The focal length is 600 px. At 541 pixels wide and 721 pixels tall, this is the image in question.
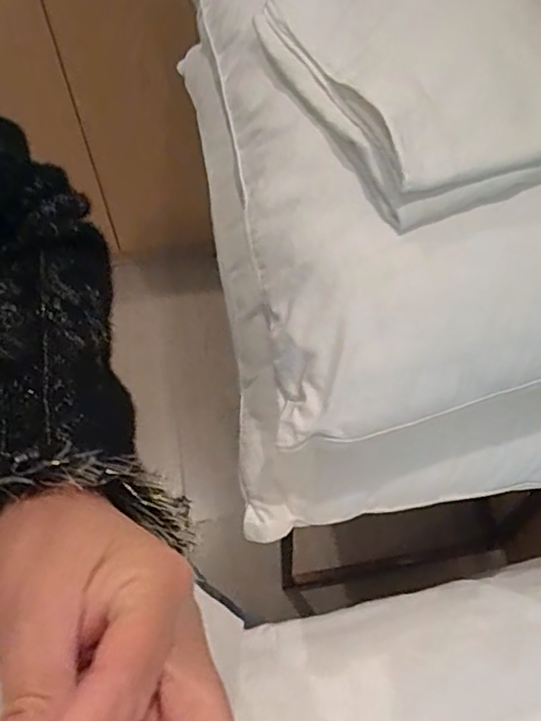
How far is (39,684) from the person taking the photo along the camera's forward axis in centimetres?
16.0

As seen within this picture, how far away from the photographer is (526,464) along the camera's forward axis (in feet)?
1.624

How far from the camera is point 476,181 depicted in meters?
0.375

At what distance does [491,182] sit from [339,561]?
856mm

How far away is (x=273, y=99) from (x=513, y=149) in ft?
0.662

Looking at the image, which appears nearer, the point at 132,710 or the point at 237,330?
the point at 132,710

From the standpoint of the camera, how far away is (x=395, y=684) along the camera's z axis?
0.500 meters

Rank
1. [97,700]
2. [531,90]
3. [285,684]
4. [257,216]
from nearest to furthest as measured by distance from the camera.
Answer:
[97,700], [531,90], [257,216], [285,684]

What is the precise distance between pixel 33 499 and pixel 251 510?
0.891ft

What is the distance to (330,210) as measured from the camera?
0.405 m

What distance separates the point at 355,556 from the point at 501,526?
264 millimetres

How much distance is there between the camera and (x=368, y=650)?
20.20 inches

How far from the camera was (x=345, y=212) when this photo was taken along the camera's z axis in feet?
1.309

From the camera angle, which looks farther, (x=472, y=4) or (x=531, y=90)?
(x=472, y=4)

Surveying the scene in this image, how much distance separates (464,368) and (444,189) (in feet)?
0.375

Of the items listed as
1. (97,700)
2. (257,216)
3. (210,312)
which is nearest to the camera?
(97,700)

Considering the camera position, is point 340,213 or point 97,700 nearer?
point 97,700

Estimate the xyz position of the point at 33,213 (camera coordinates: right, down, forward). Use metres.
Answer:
(-0.120, -0.075, 0.312)

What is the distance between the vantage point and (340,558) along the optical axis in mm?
1083

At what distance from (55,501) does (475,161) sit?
1.031ft

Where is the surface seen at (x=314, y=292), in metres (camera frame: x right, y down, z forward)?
(0.029, -0.045, 0.389)

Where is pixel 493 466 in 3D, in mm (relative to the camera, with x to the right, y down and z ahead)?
(187, 88, 489)

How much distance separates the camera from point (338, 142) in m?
0.415
